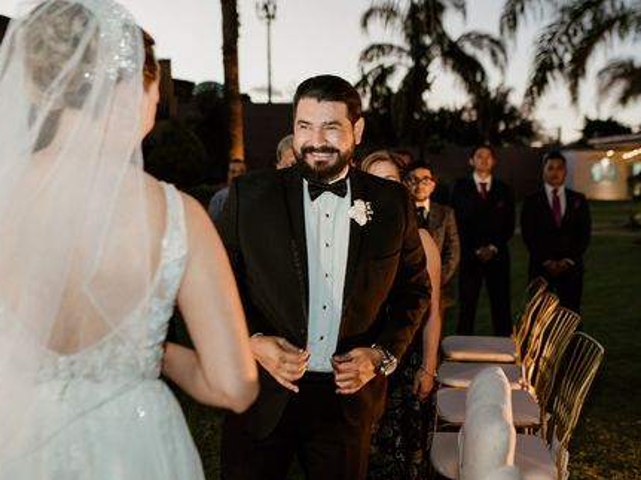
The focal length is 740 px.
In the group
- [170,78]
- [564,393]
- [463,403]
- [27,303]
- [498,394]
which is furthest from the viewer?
[170,78]

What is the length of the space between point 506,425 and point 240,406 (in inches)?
28.7

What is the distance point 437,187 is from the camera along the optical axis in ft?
33.9

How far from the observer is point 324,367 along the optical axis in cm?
256

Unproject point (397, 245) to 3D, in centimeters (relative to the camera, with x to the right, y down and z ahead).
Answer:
(28, 2, 268)

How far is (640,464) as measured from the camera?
4.61m

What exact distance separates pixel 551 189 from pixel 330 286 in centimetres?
505

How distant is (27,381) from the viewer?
1568mm

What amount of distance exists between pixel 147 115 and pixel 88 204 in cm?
28

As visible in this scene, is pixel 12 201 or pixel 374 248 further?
pixel 374 248

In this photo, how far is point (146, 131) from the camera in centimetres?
175

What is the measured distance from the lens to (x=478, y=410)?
7.14ft

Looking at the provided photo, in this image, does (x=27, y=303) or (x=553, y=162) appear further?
(x=553, y=162)

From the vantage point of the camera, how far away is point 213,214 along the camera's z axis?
6037 millimetres

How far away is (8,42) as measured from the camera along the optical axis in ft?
5.51

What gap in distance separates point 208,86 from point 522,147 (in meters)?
18.1

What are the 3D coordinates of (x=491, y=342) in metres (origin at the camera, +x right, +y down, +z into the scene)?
(1.29, 0.77, 5.54)

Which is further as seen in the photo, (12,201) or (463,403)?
(463,403)

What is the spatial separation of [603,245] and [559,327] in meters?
14.0

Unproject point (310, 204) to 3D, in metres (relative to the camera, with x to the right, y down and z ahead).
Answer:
(-0.04, -0.13, 2.66)

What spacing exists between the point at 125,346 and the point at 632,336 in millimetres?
7512

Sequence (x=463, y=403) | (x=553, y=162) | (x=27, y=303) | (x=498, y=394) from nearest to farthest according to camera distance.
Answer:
(x=27, y=303) → (x=498, y=394) → (x=463, y=403) → (x=553, y=162)

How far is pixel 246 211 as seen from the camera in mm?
2604
